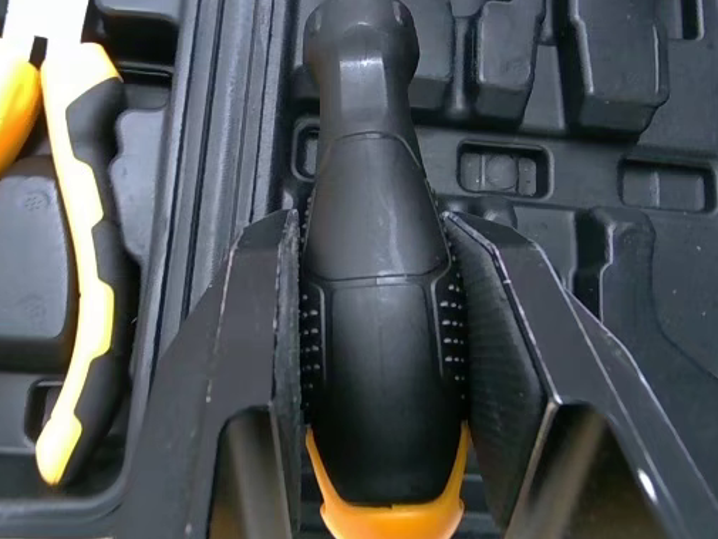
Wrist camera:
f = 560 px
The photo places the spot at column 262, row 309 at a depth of 6.5 centimetres.
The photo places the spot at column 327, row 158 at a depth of 8.8 centimetres.
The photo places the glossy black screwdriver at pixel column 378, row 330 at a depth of 7.3 centimetres.
